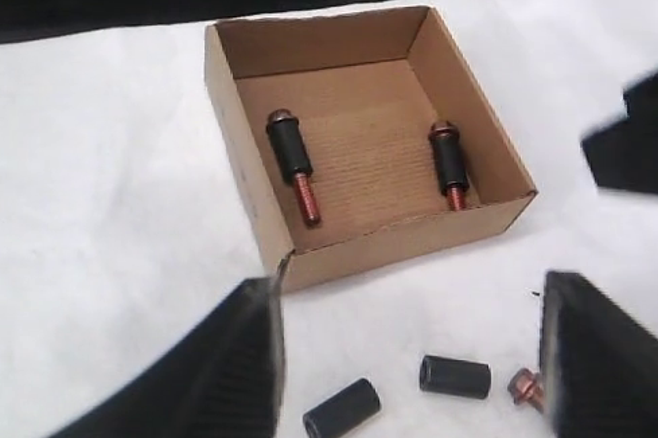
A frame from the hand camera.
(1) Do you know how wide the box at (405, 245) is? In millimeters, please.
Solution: 158 mm wide.
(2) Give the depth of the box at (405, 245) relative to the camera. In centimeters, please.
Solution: Roughly 36.4 cm.
